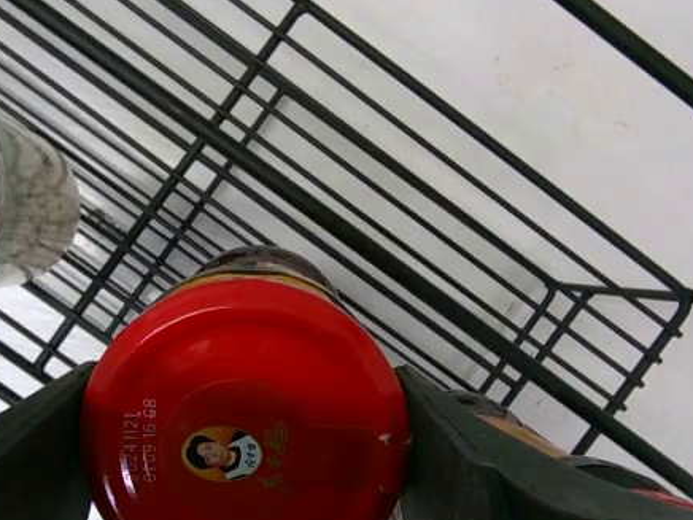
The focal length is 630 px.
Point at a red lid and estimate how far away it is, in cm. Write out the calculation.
Location: (245, 436)
Endpoints: (83, 437), (407, 437)
Span in pixels = 407 - 83 = 324 px
Actual span ≈ 6.3 cm
Distance = focal length * actual span / span in pixels = 630 * 6.3 / 324 = 12.2 cm
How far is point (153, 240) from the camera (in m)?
0.39
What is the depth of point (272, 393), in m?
0.12
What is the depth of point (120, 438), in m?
0.12
